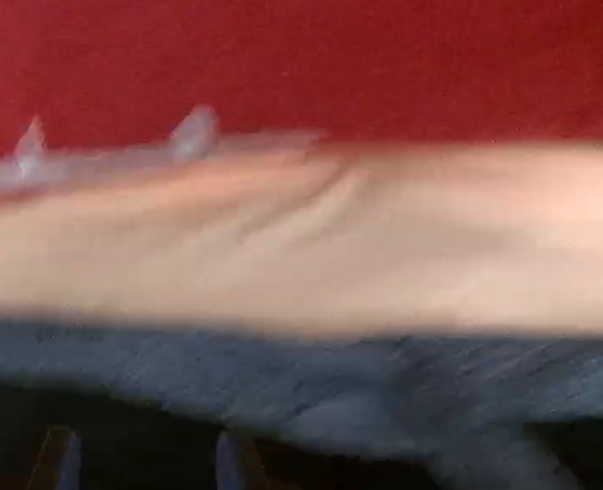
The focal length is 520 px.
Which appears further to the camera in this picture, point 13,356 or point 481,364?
point 13,356

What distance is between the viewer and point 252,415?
0.211 metres

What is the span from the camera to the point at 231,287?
9.91 inches

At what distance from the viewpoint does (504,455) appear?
6.90 inches

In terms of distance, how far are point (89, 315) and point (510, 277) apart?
0.715ft

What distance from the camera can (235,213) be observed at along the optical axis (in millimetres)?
263

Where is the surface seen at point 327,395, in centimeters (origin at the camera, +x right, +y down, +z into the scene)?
(1.2, 5.9, 20.5)

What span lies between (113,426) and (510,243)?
0.195 m

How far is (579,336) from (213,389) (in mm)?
157

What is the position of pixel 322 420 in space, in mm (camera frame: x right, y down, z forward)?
(11, 68, 201)

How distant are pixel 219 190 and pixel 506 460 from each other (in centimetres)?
17.8

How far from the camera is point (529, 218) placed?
205 millimetres

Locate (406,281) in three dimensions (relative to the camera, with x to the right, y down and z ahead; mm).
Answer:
(45, 14, 221)

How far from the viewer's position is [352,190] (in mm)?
245

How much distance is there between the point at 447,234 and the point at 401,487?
10.4 centimetres

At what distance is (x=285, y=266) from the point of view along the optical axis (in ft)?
0.811

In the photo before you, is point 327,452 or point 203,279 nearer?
point 327,452

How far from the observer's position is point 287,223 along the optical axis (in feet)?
0.841

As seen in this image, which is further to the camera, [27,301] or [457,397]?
[27,301]

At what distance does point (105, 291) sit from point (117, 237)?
31 mm

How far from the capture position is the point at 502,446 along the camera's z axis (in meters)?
0.177
